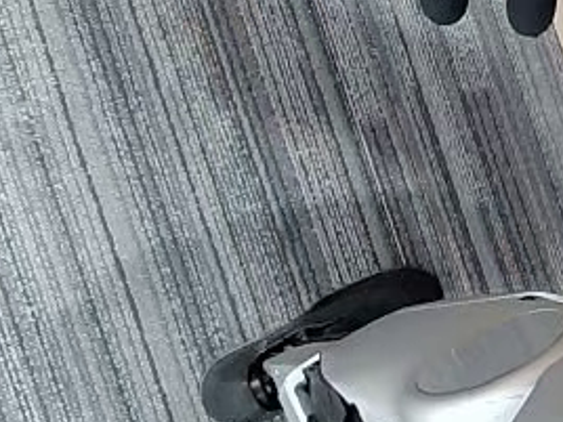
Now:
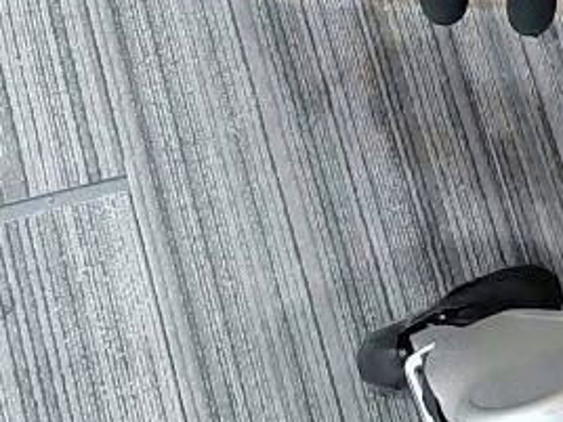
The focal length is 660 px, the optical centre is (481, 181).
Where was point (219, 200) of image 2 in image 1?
[10, 206]
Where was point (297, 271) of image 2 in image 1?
[120, 291]
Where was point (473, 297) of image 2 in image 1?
[340, 310]
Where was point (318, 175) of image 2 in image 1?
[143, 171]
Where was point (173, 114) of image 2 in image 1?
out of view
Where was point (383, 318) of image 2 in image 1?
[233, 339]
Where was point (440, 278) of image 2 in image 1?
[302, 288]
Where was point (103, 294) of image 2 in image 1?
out of view
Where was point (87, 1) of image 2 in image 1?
out of view
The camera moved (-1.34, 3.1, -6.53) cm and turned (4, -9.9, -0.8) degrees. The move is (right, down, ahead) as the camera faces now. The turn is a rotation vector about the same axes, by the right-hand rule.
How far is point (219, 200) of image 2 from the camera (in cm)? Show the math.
In image 1: (10, 206)
Lens distortion: too large to triangulate
Estimated depth ≈ 56.2 cm
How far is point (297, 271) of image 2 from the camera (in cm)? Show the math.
In image 1: (120, 291)
Lens distortion: small
Without the rotation = (120, 291) rotated by (-4, 9.9, 0.8) degrees = (251, 325)
Shift in y = 325 − 271 = 54 px
Pixels from centre = 325 − 181 = 144 px
Depth = (focal length × move down − pixels from centre × move ahead) / shift = (660 × 3.1 − 144 × (-6.53)) / 54 = (2046 − (-940.32)) / 54 = 2986.32 / 54 = 55.3 cm
